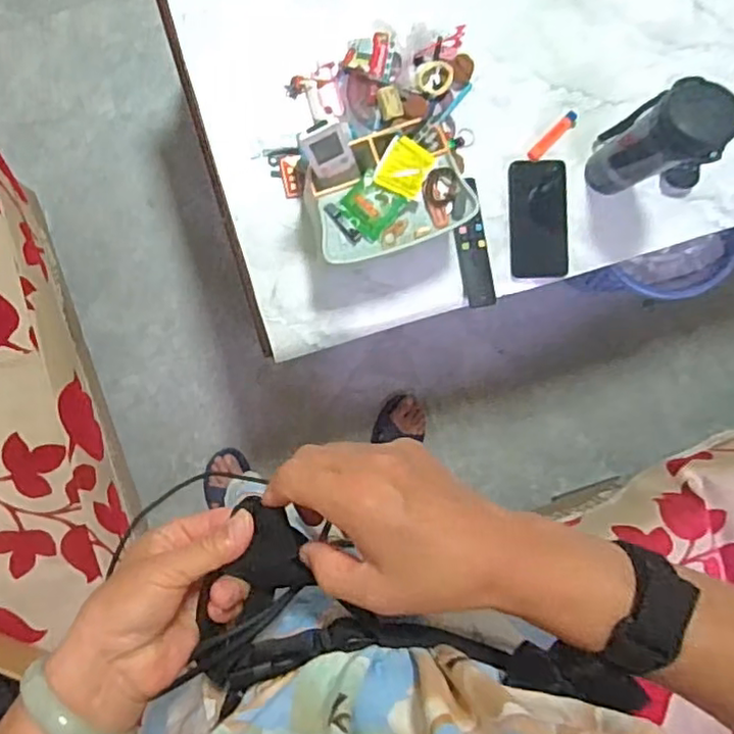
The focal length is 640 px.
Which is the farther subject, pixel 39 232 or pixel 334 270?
pixel 39 232

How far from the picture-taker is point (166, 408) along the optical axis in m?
1.341

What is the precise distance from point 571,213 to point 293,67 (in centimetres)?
43.9

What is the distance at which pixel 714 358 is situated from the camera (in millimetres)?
1577

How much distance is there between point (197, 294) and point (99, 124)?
43.2cm

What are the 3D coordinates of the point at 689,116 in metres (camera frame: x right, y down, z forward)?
(0.349, -0.282, 0.795)

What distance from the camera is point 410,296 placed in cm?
91.4

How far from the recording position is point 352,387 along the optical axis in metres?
1.443

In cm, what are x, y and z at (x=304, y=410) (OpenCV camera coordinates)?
(-15.6, 10.0, 143.1)

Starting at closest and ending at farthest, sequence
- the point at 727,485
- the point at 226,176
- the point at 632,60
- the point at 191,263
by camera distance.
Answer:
the point at 226,176 < the point at 632,60 < the point at 727,485 < the point at 191,263

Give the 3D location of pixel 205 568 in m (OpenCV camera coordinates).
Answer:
(-0.093, 0.112, 0.343)

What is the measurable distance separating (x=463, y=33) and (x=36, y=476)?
2.923 feet

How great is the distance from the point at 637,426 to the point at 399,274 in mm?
887

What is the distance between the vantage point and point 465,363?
1.483 meters

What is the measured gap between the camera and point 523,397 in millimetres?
1515

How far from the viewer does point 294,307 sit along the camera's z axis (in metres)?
0.885

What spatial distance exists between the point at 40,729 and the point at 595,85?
1.016 metres

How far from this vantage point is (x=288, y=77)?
87.9 cm

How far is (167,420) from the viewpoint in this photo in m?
1.339

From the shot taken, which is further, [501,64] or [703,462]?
[703,462]

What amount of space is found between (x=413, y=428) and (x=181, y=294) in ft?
1.934

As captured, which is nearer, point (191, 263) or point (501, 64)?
point (501, 64)

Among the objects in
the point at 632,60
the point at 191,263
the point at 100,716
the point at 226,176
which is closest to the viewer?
the point at 100,716
